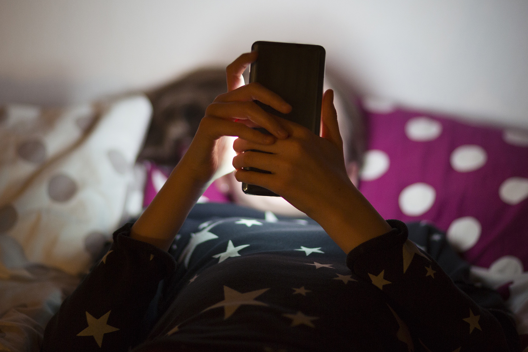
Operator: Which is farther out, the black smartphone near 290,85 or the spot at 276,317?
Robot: the black smartphone near 290,85
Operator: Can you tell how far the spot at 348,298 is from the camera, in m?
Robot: 0.470 metres
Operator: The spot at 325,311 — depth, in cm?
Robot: 45.2 centimetres
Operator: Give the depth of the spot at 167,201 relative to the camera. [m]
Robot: 0.546 metres
